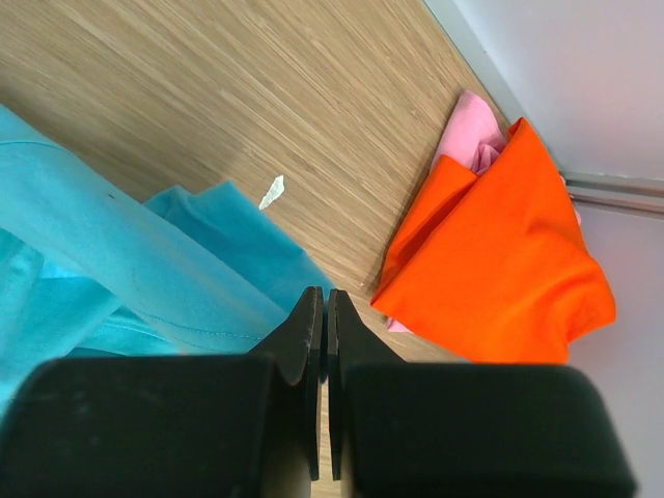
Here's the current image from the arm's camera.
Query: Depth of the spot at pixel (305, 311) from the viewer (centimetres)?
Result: 11.5 centimetres
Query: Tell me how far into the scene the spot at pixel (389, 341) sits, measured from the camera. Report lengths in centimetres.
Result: 39.3 centimetres
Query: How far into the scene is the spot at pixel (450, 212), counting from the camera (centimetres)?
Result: 34.0 centimetres
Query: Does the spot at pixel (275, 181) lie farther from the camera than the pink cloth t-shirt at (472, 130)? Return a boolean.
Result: false
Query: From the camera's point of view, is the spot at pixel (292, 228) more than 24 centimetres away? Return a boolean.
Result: true
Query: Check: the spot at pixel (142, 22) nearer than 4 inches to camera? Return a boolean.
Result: false
